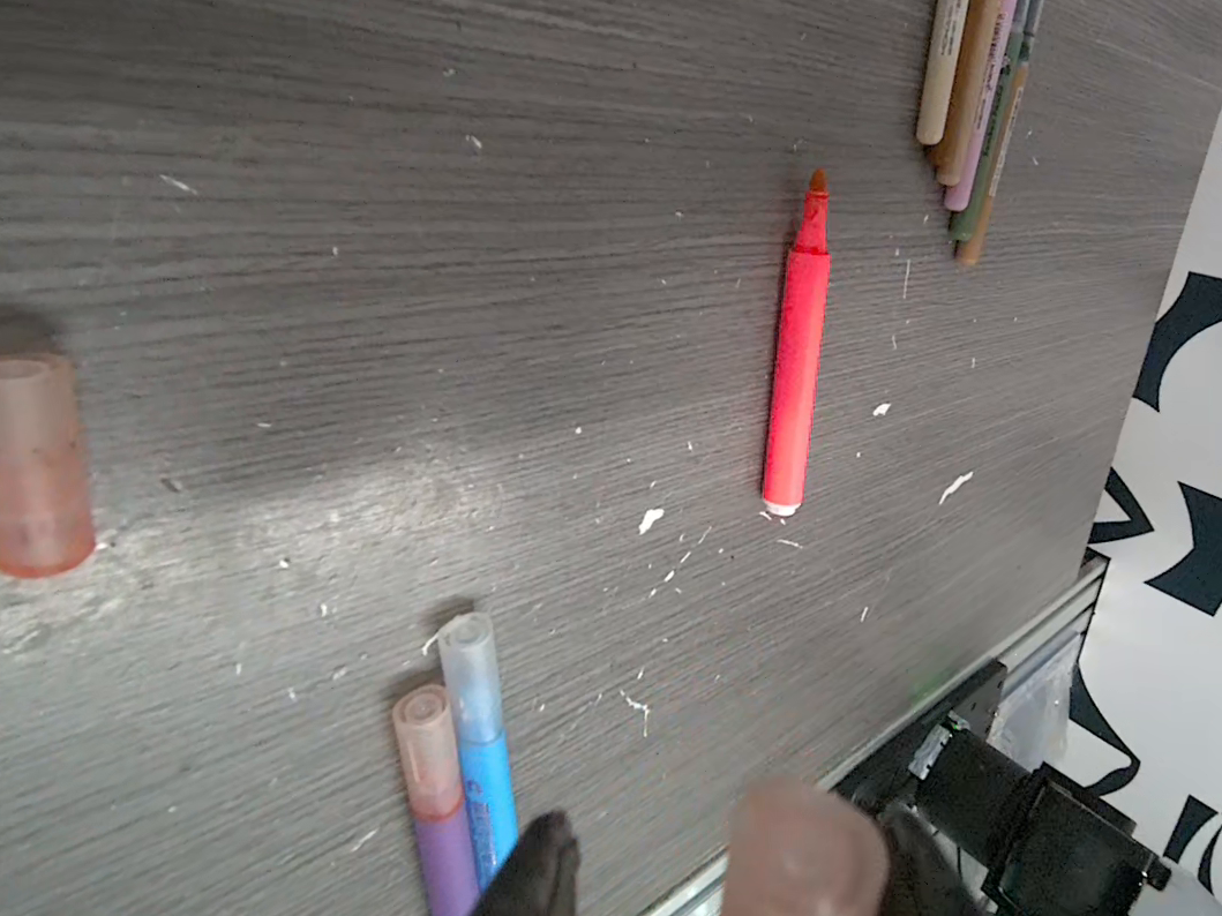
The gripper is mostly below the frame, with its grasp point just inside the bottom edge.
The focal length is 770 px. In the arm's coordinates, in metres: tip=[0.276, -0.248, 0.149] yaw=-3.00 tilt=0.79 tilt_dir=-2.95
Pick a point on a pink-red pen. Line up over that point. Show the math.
Pink-red pen: at (810, 253)
Where the gripper would land: (307, 478)
Offset right in the picture ≈ 0.165 m
Offset up in the picture ≈ 0.025 m
Picture right, in the arm's axes = (cos(yaw), sin(yaw)) = (cos(-3.00), sin(-3.00)) = (-0.990, -0.141)
Picture up, in the arm's axes = (-sin(yaw), cos(yaw)) = (0.141, -0.990)
Move = offset right × picture right + offset up × picture up = 0.165 × (-0.990, -0.141) + 0.025 × (0.141, -0.990) = (-0.160, -0.048) m
Target = tip + move = (0.276, -0.248) + (-0.160, -0.048) = (0.116, -0.296) m
Length of the move = √((-0.160)² + (-0.048)²) = 0.167 m
Lined up already (within 0.02 m)? 0.167 ≥ 0.02, so no
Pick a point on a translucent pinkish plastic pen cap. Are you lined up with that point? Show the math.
Translucent pinkish plastic pen cap: at (25, 455)
Where the gripper would land: (307, 478)
Offset right in the picture ≈ -0.046 m
Offset up in the picture ≈ 0.027 m
Picture right, in the arm's axes = (cos(yaw), sin(yaw)) = (cos(-3.00), sin(-3.00)) = (-0.990, -0.141)
Picture up, in the arm's axes = (-sin(yaw), cos(yaw)) = (0.141, -0.990)
Move = offset right × picture right + offset up × picture up = -0.046 × (-0.990, -0.141) + 0.027 × (0.141, -0.990) = (0.049, -0.020) m
Target = tip + move = (0.276, -0.248) + (0.049, -0.020) = (0.325, -0.268) m
Length of the move = √(0.049² + (-0.020)²) = 0.053 m
Lined up (within 0.02 m)? 0.053 ≥ 0.02, so no
